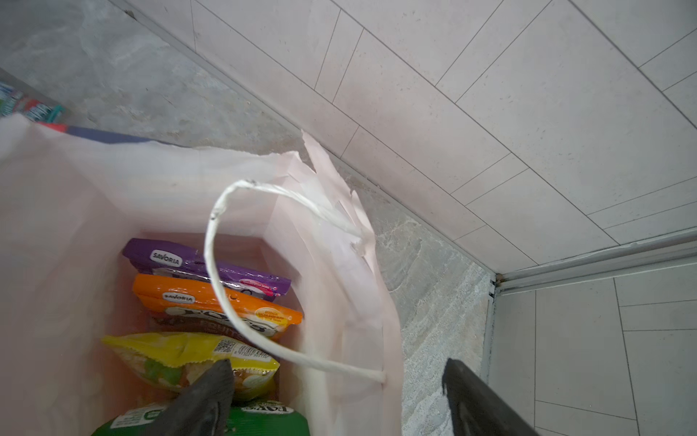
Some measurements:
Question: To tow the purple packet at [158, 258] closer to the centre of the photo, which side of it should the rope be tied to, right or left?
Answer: right

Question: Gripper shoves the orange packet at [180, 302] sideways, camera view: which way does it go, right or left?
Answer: left

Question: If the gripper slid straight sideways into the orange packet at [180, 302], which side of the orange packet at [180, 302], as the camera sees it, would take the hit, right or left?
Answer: right

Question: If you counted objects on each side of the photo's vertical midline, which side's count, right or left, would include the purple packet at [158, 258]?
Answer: left

